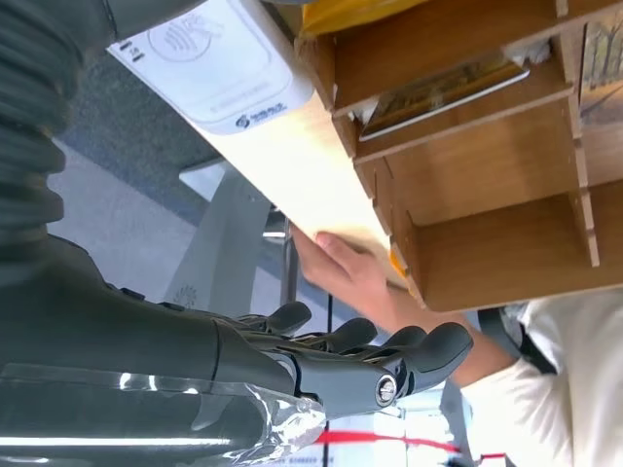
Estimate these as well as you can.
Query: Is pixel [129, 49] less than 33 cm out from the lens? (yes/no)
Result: yes
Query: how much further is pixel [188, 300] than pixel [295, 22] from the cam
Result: 107.7 cm
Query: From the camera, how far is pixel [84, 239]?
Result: 217.0 cm
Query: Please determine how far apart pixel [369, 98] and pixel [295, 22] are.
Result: 8.5 cm
